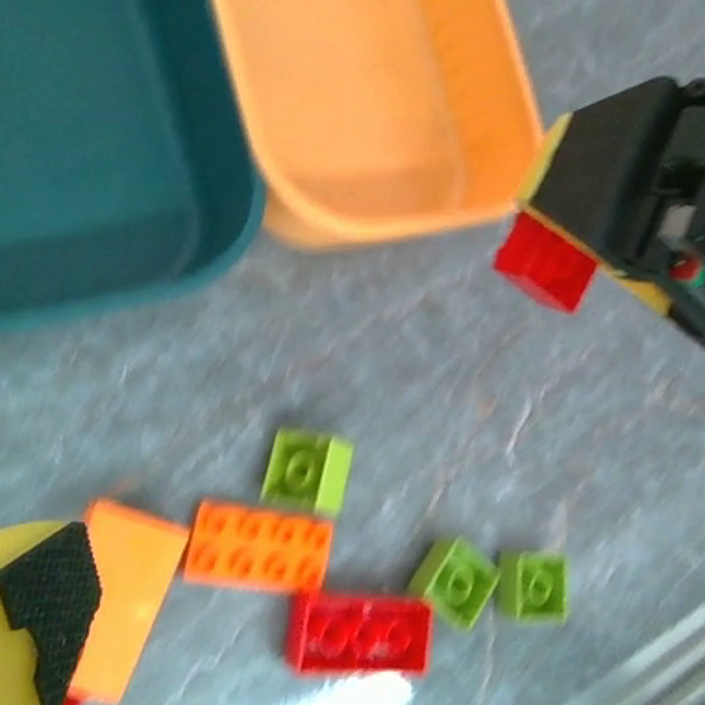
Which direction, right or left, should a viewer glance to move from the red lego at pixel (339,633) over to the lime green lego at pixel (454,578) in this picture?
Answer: right
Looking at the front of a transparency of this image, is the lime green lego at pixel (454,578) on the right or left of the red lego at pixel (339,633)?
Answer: right
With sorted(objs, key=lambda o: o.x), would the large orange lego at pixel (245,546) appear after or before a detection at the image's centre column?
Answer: before
